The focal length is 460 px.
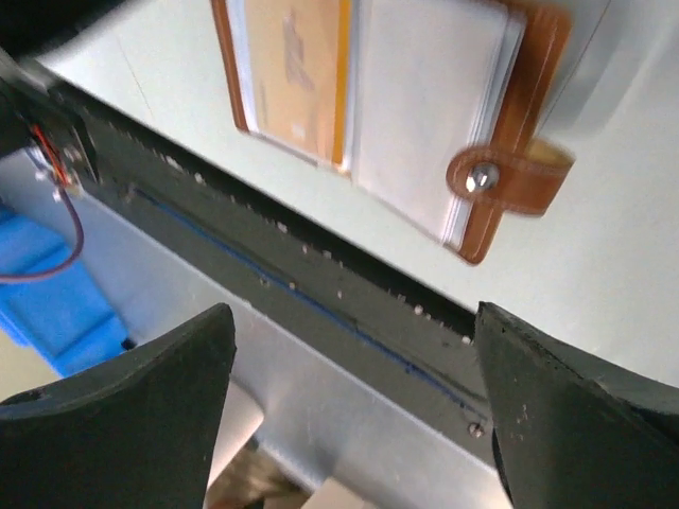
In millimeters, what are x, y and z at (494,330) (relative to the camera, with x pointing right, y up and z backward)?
(44, -21, -126)

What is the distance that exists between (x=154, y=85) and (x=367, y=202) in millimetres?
164

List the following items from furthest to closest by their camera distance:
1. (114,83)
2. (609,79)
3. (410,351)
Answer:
(114,83) > (410,351) > (609,79)

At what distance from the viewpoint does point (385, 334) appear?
304 mm

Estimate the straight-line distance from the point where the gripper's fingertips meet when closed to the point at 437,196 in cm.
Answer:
7.8

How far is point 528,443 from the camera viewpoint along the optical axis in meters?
0.10

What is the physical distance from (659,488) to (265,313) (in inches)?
13.64

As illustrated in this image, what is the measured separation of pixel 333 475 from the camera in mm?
573

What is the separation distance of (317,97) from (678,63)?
137 millimetres

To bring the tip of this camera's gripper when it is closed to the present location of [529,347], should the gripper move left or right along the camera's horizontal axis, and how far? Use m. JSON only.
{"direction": "right", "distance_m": 0.038}

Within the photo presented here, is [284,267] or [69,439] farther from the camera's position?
[284,267]

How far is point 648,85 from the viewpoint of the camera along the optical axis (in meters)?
0.14

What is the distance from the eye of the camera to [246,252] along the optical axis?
35.0cm

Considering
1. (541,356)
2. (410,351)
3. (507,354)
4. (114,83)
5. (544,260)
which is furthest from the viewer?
(114,83)

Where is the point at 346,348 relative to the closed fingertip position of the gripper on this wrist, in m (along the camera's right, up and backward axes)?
(0.000, -0.053, -0.194)

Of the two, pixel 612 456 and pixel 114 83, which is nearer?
pixel 612 456

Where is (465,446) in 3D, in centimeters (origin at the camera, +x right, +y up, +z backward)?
(9.1, -13.9, -32.5)

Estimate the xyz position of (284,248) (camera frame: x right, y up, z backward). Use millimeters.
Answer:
(-37, 4, -316)

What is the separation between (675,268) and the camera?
0.538ft

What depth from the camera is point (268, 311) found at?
383mm

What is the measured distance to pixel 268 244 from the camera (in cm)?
32.5

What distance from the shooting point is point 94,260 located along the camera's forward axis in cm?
61.1

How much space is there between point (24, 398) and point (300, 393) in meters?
0.41

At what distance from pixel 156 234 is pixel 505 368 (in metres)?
0.38

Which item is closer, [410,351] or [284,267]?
[410,351]

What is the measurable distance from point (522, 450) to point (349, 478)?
490 mm

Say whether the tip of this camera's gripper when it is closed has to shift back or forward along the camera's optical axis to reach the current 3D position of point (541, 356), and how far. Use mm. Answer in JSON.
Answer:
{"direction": "back", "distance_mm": 54}
